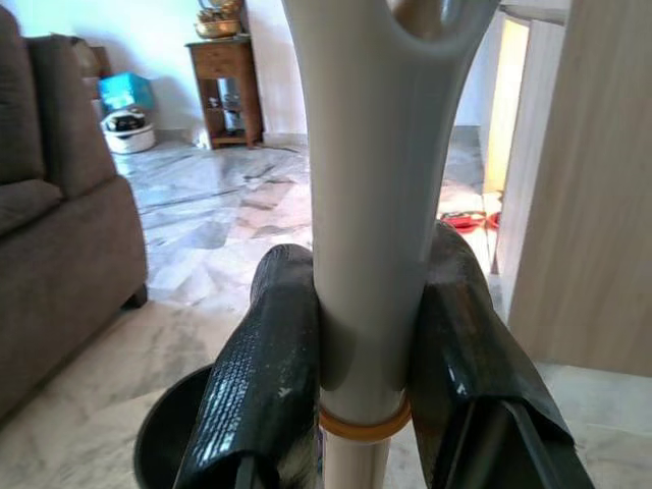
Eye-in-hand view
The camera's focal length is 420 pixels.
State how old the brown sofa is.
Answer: Can't tell from the photo.
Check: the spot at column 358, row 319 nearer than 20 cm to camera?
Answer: Yes.
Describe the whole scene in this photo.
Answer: Two black gripper fingers hold a pale, pole-like object with an orange-brown ring around it and an opening near its top. Behind it is a room with a marble-look floor, a brown sofa on the left and a small wooden table against the far wall. A light wood-toned panel stands on the right, with something red on the floor near a bright doorway.
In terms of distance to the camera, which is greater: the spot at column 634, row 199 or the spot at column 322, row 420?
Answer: spot at column 634, row 199
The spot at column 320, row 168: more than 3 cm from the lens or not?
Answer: Yes.
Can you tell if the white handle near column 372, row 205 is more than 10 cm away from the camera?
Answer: No.
